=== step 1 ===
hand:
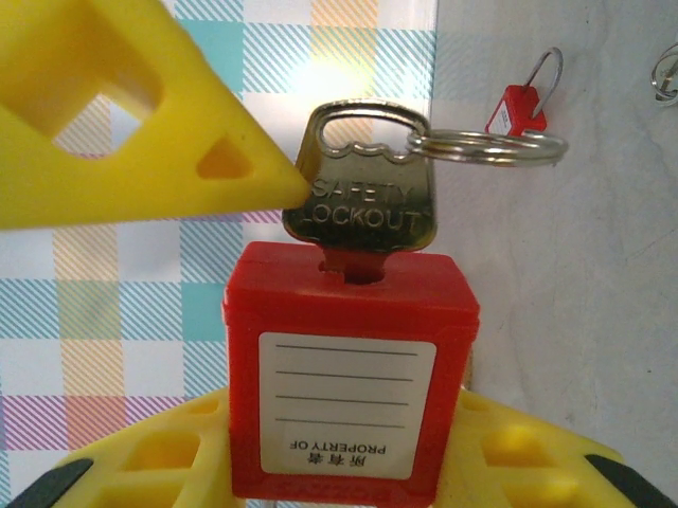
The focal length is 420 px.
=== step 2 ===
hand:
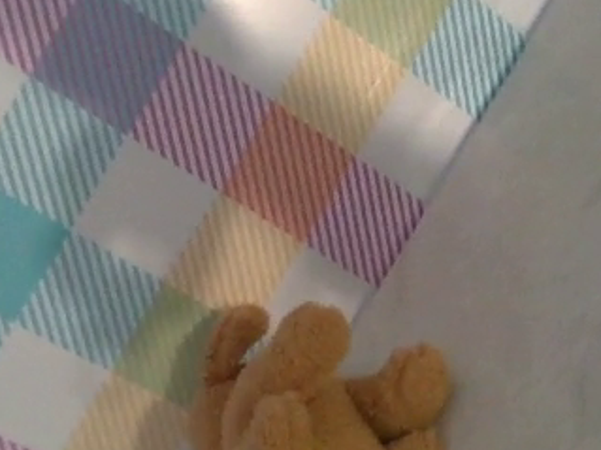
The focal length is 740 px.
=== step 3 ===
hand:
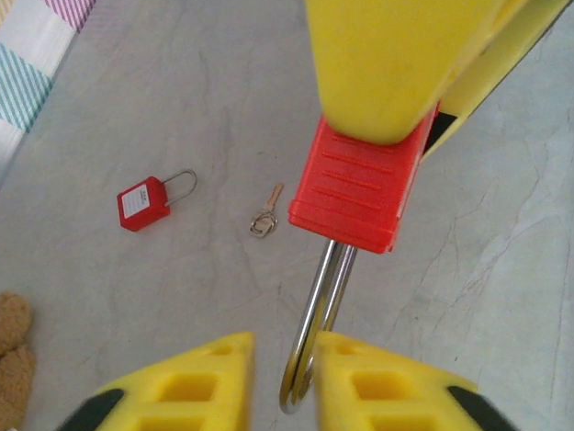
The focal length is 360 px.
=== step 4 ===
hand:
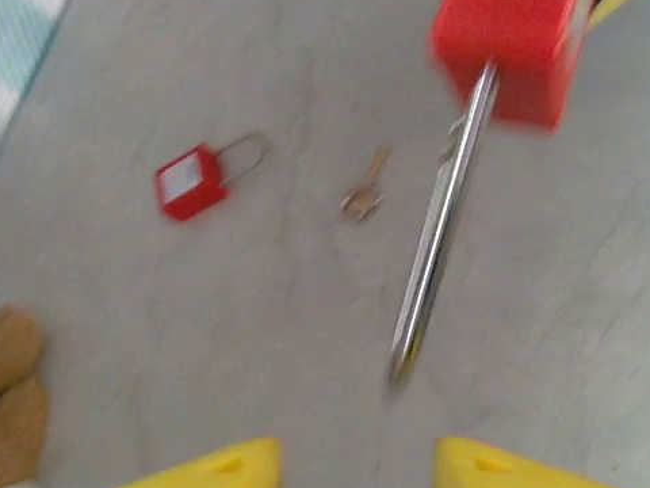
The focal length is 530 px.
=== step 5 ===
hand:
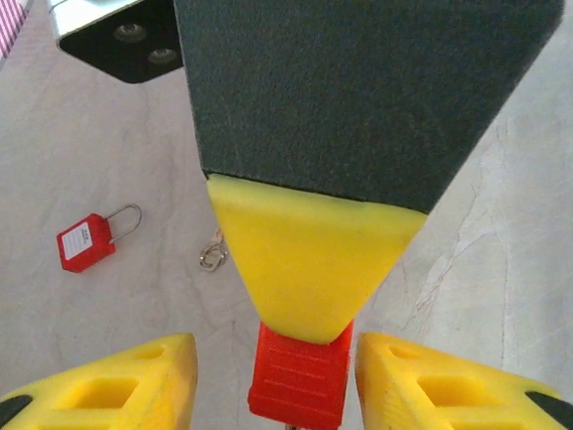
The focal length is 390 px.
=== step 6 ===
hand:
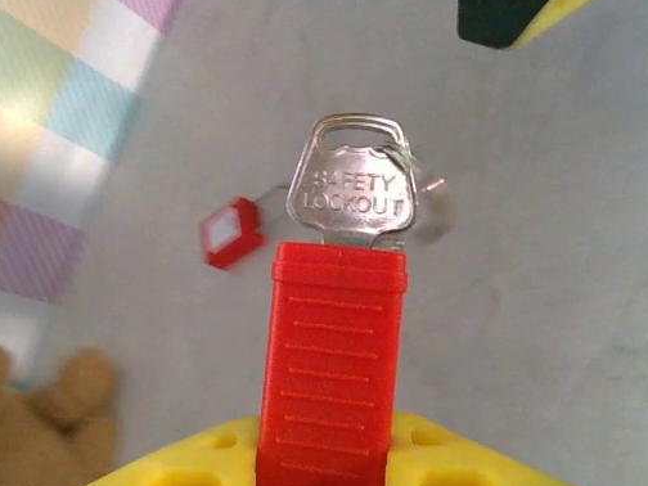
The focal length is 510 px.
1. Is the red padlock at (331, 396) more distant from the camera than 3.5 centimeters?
Yes
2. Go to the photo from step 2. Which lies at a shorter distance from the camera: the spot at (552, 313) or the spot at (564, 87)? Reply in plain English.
The spot at (552, 313) is nearer.
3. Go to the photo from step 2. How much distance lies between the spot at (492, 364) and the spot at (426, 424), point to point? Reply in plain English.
That's roughly 5.8 centimeters.
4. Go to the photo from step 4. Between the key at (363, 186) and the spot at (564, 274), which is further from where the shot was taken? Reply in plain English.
Probably the key at (363, 186).
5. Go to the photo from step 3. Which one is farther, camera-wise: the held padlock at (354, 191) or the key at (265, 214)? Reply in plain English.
The key, it's more distant.
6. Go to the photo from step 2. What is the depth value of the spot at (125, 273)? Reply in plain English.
It's about 59.9 centimeters away.
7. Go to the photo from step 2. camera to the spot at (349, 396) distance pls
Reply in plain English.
Its depth is about 50.3 centimeters.
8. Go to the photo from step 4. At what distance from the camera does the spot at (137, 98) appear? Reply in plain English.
46.4 centimeters or so.
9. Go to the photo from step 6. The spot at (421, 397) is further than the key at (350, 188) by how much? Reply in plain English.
18.0 centimeters more distance.
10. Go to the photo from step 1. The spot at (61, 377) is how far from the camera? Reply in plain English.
Approximately 60.6 centimeters.
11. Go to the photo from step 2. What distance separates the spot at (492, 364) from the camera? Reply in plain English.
Its depth is about 48.6 centimeters.
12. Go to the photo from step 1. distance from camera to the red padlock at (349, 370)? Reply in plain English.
That's 6.2 centimeters.
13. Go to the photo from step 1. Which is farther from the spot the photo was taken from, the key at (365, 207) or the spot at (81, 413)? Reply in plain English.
The spot at (81, 413) is further away.
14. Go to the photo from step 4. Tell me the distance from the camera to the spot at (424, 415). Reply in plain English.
Somewhere near 27.1 centimeters.
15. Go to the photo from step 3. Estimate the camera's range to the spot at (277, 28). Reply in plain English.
39.2 centimeters.
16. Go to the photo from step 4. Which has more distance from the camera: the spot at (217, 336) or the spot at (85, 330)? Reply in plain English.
The spot at (85, 330) is more distant.
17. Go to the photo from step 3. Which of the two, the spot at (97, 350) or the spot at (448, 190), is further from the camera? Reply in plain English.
The spot at (97, 350) is more distant.
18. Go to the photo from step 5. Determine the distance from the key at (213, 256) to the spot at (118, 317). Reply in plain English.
Estimated: 10.1 centimeters.
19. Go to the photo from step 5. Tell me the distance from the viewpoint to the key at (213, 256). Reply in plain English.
Looks like 32.9 centimeters.
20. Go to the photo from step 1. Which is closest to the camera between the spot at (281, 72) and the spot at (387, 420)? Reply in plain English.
I'd say the spot at (387, 420).
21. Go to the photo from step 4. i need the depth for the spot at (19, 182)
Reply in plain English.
I'd estimate 50.0 centimeters.
